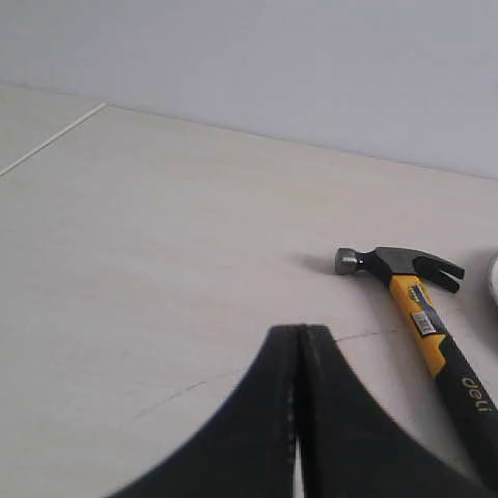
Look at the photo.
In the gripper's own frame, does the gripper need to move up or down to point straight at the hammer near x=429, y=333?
down
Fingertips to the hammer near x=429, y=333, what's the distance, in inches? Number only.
11.2
